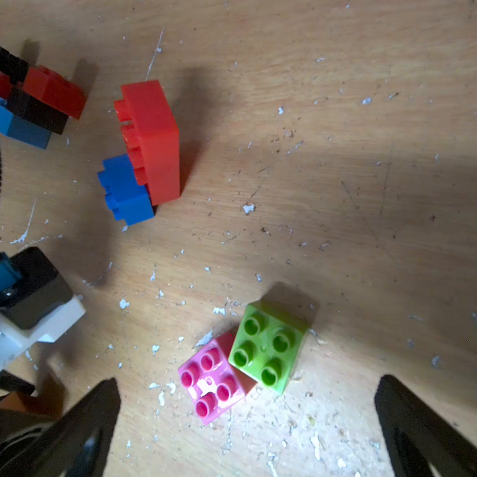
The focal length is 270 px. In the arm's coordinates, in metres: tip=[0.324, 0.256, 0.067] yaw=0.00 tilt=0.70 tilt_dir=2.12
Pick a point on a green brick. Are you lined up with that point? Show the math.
Green brick: at (272, 333)
Going straight down, the gripper lands at: (272, 361)
Error right in the picture: about -0.001 m
Error up in the picture: about 0.012 m
Picture right, in the arm's axes = (cos(yaw), sin(yaw)) = (cos(0.00), sin(0.00)) = (1.000, 0.000)
Picture up, in the arm's axes = (-sin(yaw), cos(yaw)) = (0.000, 1.000)
Move = error right * picture right + error up * picture up = -0.001 * (1.000, 0.000) + 0.012 * (0.000, 1.000) = (-0.001, 0.012) m
Target = tip + move = (0.324, 0.256) + (-0.001, 0.012) = (0.323, 0.268) m
Distance to move = sqrt((-0.001)^2 + 0.012^2) = 0.012 m
Lined up (within 0.02 m)? 0.012 < 0.02, so yes
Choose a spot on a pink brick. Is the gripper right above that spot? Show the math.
Pink brick: at (215, 384)
Going straight down, the gripper lands at: (272, 361)
Error right in the picture: about -0.033 m
Error up in the picture: about -0.015 m
Picture right, in the arm's axes = (cos(yaw), sin(yaw)) = (cos(0.00), sin(0.00)) = (1.000, 0.000)
Picture up, in the arm's axes = (-sin(yaw), cos(yaw)) = (0.000, 1.000)
Move = error right * picture right + error up * picture up = -0.033 * (1.000, 0.000) + (-0.015) * (0.000, 1.000) = (-0.033, -0.015) m
Target = tip + move = (0.324, 0.256) + (-0.033, -0.015) = (0.291, 0.241) m
Distance to move = sqrt((-0.033)^2 + (-0.015)^2) = 0.036 m
Lined up (within 0.02 m)? 0.036 >= 0.02, so no
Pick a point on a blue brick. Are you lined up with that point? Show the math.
Blue brick: at (127, 198)
Going straight down, the gripper lands at: (272, 361)
Error right in the picture: about -0.087 m
Error up in the picture: about 0.081 m
Picture right, in the arm's axes = (cos(yaw), sin(yaw)) = (cos(0.00), sin(0.00)) = (1.000, 0.000)
Picture up, in the arm's axes = (-sin(yaw), cos(yaw)) = (0.000, 1.000)
Move = error right * picture right + error up * picture up = -0.087 * (1.000, 0.000) + 0.081 * (0.000, 1.000) = (-0.087, 0.081) m
Target = tip + move = (0.324, 0.256) + (-0.087, 0.081) = (0.237, 0.337) m
Distance to move = sqrt((-0.087)^2 + 0.081^2) = 0.119 m
Lined up (within 0.02 m)? 0.119 >= 0.02, so no
